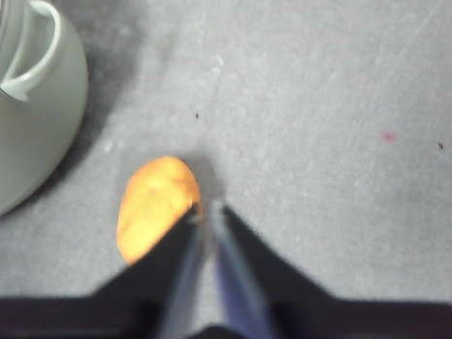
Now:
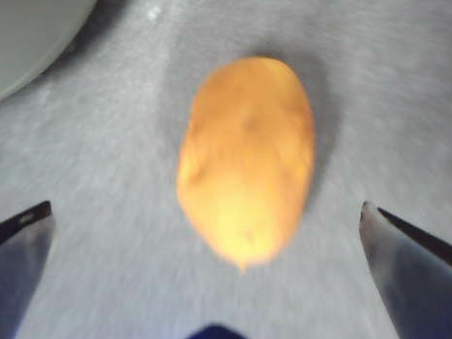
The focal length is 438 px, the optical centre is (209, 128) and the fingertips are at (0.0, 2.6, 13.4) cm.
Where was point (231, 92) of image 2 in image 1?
[146, 176]
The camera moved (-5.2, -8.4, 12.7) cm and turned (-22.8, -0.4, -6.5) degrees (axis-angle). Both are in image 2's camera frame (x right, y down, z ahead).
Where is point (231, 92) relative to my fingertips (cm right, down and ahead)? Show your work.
In image 1: (146, 176)
Lens distortion: small
With the camera's turn undone = (146, 176) rotated by (22.8, 0.4, 6.5) degrees = (152, -9)
Parallax in y = -9 - 92 = -101 px
Pixels from centre = -9 - 128 = -137 px
Depth = (focal length * move down - pixels from centre * move ahead) / parallax = (438 * (-8.4) - (-137) * 12.7) / (-101) = (-3679.2 - (-1739.9)) / (-101) = -1939.3 / (-101) = 19.2 cm
Right of the camera = (x - centre x) * depth / focal length = (231 - 209) * 19.2 / 438 = 1.0 cm
Down from the camera = (y - centre y) * depth / focal length = (92 - 128) * 19.2 / 438 = -1.6 cm
From the fingertips = (right, down, depth) - fingertips = (1.0, -1.6, 19.2) - (0.0, 2.6, 13.4) = (1.0, -4.2, 5.8) cm
Between the fingers? no
